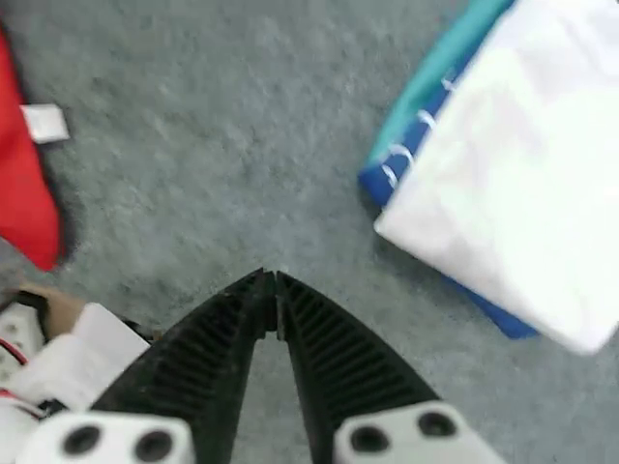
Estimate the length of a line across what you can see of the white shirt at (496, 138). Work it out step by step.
True size ≈ 15.9 cm
Edge pixels: (496, 22), (496, 305)
Apparent size = 305 − 22 = 283 px
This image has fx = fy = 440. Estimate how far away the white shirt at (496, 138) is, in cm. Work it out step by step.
Depth = focal length × true size ÷ apparent size = 440 × 15.9 ÷ 283 = 24.7 cm
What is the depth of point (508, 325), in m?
0.286
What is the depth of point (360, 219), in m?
0.273
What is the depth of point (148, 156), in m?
0.230
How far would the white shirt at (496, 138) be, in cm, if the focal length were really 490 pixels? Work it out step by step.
Depth = focal length × true size ÷ apparent size = 490 × 15.9 ÷ 283 = 27.5 cm
